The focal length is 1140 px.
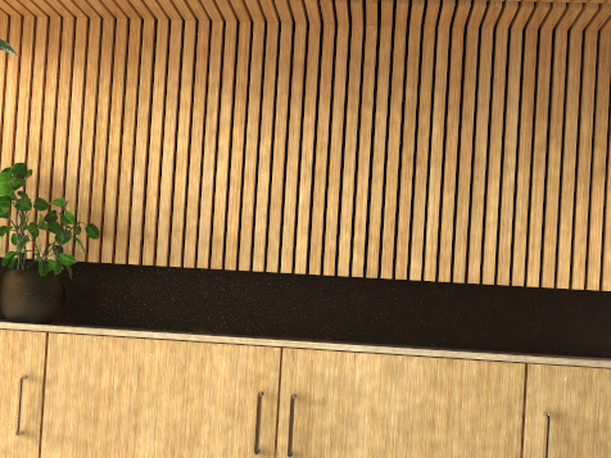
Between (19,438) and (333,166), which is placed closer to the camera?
(19,438)

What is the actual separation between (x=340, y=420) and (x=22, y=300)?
1.82 metres

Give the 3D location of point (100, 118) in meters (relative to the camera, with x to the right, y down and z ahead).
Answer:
(-1.19, -0.64, 6.57)

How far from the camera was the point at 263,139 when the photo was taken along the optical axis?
6507 millimetres

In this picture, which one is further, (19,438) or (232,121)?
(232,121)

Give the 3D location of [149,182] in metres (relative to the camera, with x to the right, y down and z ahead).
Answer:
(-0.90, -0.27, 6.53)

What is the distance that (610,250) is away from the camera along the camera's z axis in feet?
20.8

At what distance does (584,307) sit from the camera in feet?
21.4

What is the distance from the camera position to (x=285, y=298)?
261 inches

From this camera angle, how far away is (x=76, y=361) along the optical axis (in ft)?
19.2

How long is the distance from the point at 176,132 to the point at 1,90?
1.07 meters

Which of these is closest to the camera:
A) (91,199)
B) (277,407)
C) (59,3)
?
(277,407)

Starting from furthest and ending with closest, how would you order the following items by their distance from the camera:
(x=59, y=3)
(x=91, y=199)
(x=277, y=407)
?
(x=91, y=199), (x=59, y=3), (x=277, y=407)

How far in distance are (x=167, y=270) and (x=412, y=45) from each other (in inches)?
75.0

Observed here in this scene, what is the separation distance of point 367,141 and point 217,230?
0.98m

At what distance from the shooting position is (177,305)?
666 cm

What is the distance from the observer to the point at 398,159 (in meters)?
6.65

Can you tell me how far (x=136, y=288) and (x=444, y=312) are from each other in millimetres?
1800

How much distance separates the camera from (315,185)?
6.47 m

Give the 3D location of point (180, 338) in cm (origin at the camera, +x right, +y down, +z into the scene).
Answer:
(-65, 56, 582)

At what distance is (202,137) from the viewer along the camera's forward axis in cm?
654

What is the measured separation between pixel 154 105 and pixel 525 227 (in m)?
2.20
